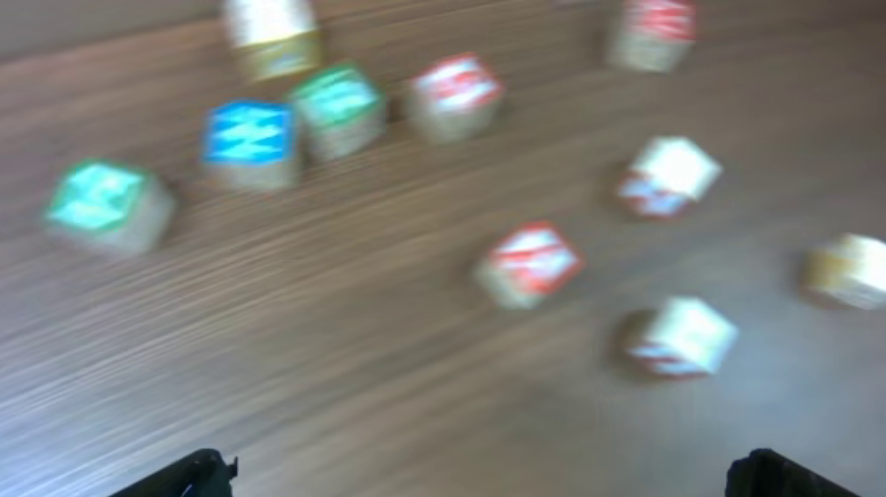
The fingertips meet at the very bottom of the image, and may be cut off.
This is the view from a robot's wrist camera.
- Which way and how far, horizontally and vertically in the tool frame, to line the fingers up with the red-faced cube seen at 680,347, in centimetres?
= right 9.4, down 6.6
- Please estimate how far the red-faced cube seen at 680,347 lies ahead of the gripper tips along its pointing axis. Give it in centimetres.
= 14.9
